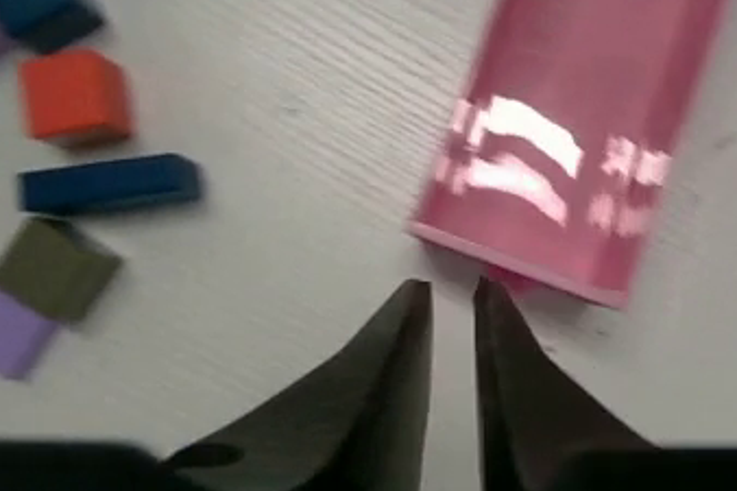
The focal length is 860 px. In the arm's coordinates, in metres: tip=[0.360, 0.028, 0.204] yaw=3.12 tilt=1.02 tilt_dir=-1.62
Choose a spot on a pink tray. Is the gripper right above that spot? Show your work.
Pink tray: at (554, 160)
Going straight down, the gripper lands at: (454, 313)
Error right in the image ~ 0.040 m
Error up in the image ~ 0.062 m
Image right, in the arm's axes = (cos(yaw), sin(yaw)) = (cos(3.12), sin(3.12)) = (-1.000, 0.022)
Image up, in the arm's axes = (-sin(yaw), cos(yaw)) = (-0.022, -1.000)
Move = error right * image right + error up * image up = 0.040 * (-1.000, 0.022) + 0.062 * (-0.022, -1.000) = (-0.041, -0.061) m
Goal = tip + move = (0.360, 0.028) + (-0.041, -0.061) = (0.319, -0.033) m
Length of the move = sqrt((-0.041)**2 + (-0.061)**2) = 0.073 m
Lined up (within 0.02 m)? 0.073 >= 0.02, so no
